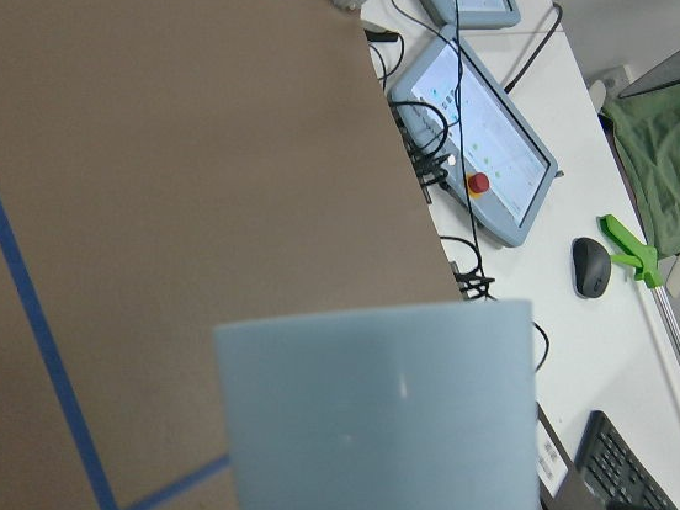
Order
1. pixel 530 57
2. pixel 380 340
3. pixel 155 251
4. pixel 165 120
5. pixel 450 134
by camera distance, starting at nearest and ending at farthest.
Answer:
pixel 380 340 < pixel 155 251 < pixel 165 120 < pixel 450 134 < pixel 530 57

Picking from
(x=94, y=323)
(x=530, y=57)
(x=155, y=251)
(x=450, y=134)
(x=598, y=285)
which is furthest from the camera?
(x=530, y=57)

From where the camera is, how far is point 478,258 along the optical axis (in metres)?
0.73

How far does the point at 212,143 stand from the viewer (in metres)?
0.48

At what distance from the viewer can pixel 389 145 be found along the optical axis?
610 mm

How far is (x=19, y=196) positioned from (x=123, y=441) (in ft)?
0.59

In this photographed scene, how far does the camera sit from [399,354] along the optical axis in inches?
3.93

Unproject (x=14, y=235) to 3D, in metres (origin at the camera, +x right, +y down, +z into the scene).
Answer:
(-0.215, -0.013, 0.376)

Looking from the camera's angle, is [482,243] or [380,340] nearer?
[380,340]

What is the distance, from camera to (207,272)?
17.77 inches

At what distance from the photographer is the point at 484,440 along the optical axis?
0.10 metres

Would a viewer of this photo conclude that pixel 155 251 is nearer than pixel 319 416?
No

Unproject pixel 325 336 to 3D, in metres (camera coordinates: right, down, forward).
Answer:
(-0.003, 0.015, 0.101)

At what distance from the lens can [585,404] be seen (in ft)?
2.90

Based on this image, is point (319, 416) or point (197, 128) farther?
point (197, 128)

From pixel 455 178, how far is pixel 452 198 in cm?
2.9

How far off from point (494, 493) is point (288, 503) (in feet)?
0.13

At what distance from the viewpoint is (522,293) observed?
853 mm

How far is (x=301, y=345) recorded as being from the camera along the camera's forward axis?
10.2 centimetres

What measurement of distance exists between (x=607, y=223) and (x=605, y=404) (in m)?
0.32

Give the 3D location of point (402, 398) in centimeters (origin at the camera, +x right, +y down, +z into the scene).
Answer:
(1.1, 2.5, 10.0)

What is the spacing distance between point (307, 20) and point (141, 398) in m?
0.40

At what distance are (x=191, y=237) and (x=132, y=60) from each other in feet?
0.49
